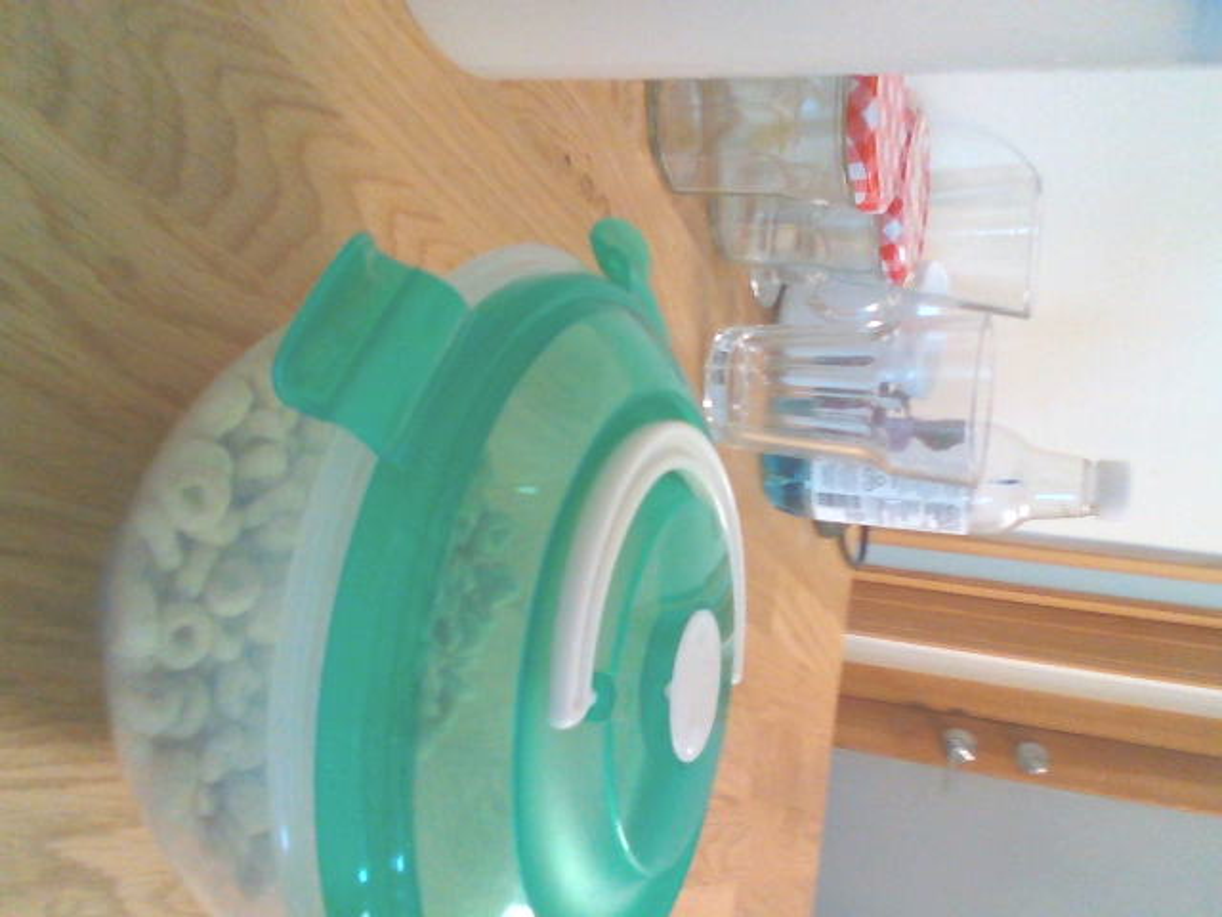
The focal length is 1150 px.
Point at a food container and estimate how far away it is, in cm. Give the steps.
Location: (816, 142)
Edge pixels: (653, 144), (904, 144)
Size in the image = 904 − 653 = 251 px
Real size ≈ 10.6 cm
Distance from the camera = focal length × real size / size in the image = 1150 × 10.6 / 251 = 48.6 cm
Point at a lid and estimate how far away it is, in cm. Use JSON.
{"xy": [875, 104], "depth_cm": 44.2}
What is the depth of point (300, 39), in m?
0.299
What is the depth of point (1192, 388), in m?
0.802
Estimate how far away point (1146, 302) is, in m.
0.712
